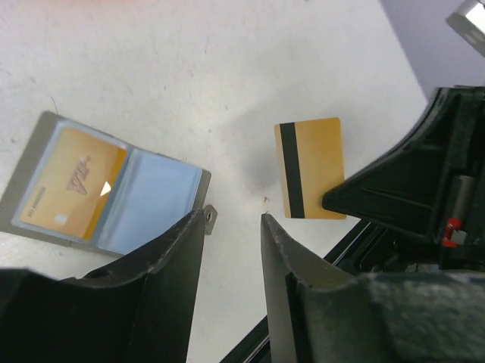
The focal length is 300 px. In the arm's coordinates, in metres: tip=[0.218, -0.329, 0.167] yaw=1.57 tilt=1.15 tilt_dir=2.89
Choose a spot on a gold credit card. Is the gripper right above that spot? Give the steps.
Gold credit card: at (308, 145)
Where the gripper would land: (157, 231)
Error right in the image ≈ 0.085 m
Error up in the image ≈ 0.064 m
Image right, in the arm's axes = (cos(yaw), sin(yaw)) = (cos(1.57), sin(1.57)) = (0.001, 1.000)
Image up, in the arm's axes = (-sin(yaw), cos(yaw)) = (-1.000, 0.001)
Move = error right · image right + error up · image up = 0.085 · (0.001, 1.000) + 0.064 · (-1.000, 0.001) = (-0.064, 0.085) m
Goal = tip + move = (0.218, -0.329) + (-0.064, 0.085) = (0.154, -0.244) m
Distance to move = √((-0.064)² + 0.085²) = 0.106 m
Lined up (within 0.02 m)? 0.106 ≥ 0.02, so no
